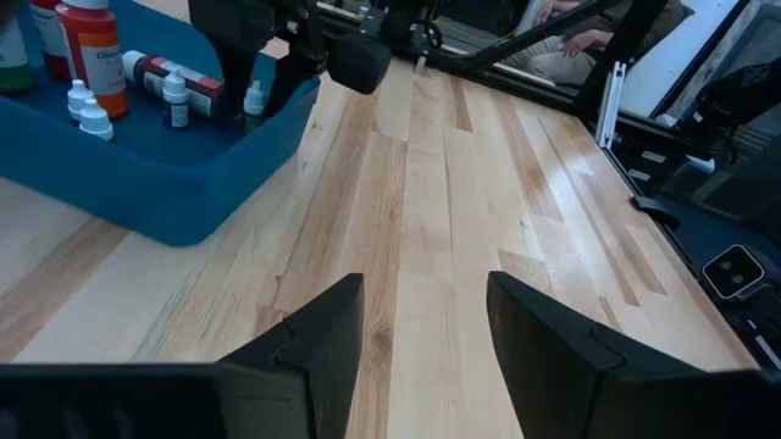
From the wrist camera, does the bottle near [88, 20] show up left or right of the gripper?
left
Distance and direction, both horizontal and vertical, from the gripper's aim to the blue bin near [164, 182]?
left by 130 mm; up by 6 mm
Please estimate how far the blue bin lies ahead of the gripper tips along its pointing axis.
102 mm
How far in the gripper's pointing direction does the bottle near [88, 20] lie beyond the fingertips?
203 mm
